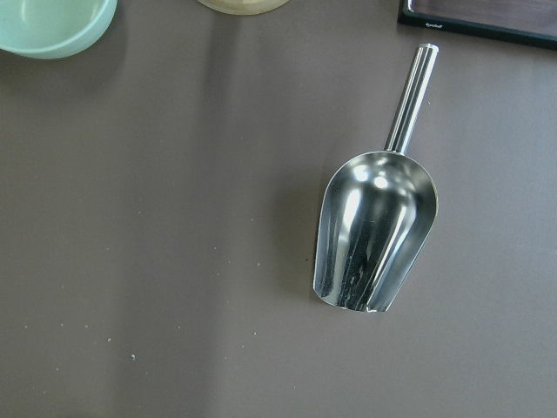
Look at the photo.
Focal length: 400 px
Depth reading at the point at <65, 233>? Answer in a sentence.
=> It's about 14.7 inches away.
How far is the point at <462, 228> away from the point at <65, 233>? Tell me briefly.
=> Close to 14.6 inches.
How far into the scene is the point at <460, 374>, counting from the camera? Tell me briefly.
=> 14.8 inches from the camera.
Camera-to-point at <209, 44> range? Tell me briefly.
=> 15.1 inches.
